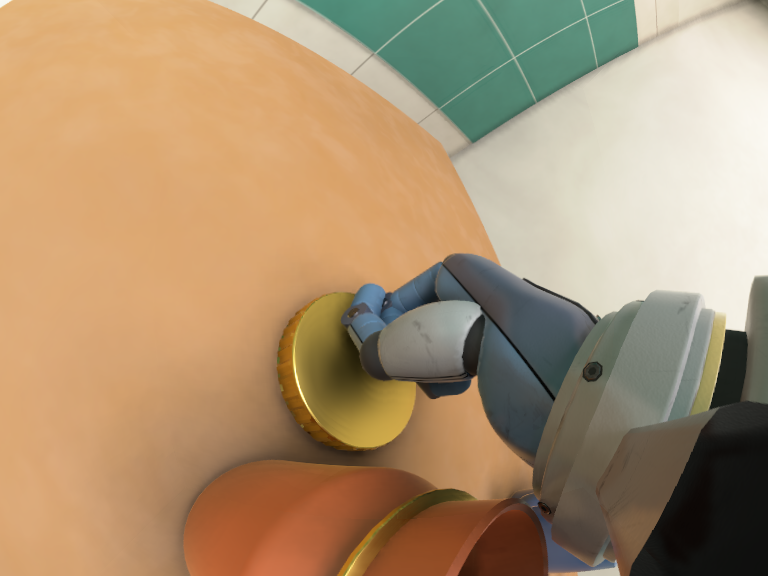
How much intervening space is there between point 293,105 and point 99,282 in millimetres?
205

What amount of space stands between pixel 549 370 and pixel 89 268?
5.64 inches

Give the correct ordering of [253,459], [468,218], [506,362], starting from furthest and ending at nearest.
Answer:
[468,218], [253,459], [506,362]

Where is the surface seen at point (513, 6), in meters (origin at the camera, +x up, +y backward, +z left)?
(0.724, -0.455, -0.333)

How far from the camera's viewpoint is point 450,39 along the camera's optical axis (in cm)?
55.7

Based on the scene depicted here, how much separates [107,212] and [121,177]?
0.020 metres

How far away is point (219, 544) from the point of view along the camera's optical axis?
4.0 cm

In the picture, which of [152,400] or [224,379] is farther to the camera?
[224,379]

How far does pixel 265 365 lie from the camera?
0.111 m

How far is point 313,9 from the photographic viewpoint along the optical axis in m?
0.416

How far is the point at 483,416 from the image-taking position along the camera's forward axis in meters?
0.221

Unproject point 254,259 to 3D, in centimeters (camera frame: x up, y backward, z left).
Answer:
(1.3, -12.8, 6.0)

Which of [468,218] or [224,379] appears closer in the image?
[224,379]

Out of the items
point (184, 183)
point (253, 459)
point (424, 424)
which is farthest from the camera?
point (424, 424)

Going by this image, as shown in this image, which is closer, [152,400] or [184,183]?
[152,400]

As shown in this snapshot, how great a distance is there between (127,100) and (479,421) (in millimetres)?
325

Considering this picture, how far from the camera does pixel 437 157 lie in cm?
46.0

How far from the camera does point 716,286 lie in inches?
17.19

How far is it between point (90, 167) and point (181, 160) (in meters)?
0.048

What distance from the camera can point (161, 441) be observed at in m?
0.068

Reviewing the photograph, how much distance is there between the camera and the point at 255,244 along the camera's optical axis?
131 millimetres

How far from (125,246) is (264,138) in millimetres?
119

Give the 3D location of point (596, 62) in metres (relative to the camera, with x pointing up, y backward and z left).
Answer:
(0.788, -0.618, -0.742)
